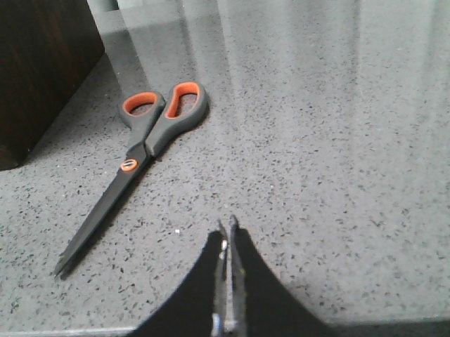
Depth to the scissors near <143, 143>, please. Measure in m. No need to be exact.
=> About 0.25m from the camera.
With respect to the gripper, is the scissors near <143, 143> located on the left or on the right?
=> Left, I think.
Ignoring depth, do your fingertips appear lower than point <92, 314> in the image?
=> No.
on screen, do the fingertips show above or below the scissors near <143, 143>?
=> In the photo, the fingertips are below the scissors near <143, 143>.
